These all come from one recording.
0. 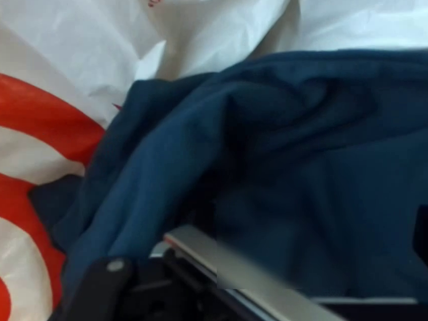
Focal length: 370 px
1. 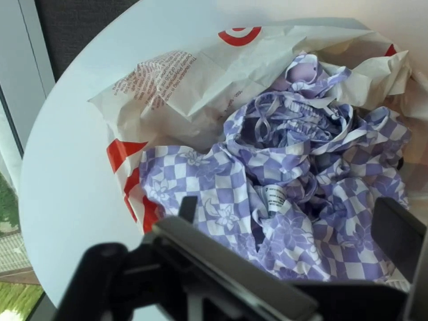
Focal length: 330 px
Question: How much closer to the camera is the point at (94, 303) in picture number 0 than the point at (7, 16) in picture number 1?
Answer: 1267 mm

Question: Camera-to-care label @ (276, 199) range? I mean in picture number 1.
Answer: ~269 mm

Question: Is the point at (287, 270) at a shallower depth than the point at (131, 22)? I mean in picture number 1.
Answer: yes

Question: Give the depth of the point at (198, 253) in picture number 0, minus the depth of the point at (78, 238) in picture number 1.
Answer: -417 mm

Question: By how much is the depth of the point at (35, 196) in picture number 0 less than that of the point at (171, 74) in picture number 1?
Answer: 138 mm

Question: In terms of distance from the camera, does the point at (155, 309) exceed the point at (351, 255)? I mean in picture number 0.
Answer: no

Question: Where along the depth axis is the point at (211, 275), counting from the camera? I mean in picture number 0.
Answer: ~98 mm

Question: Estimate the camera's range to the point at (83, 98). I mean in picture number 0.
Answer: ~179 mm

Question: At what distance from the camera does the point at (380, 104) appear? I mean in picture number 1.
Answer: ~295 mm

